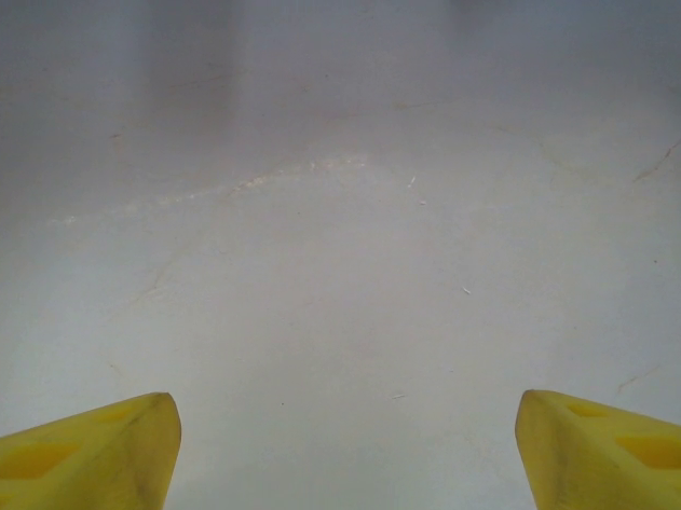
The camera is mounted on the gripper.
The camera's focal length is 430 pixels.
> I'm checking: the surface at <582, 231> further than 35 centimetres from the camera?
no
> Of the two, the surface at <555, 65> and the surface at <126, 36>, which one is farther back? Tell me briefly.
That would be the surface at <555, 65>.
> Does the surface at <656, 84> lie beyond 32 centimetres of the camera?
no
> Tell which is farther away: the surface at <452, 458> or the surface at <552, 148>. Tell me briefly.
The surface at <552, 148> is the more distant one.
> Give me the depth of the surface at <477, 245>. In centimeters, please. Tell me briefly.
About 15.7 centimetres.
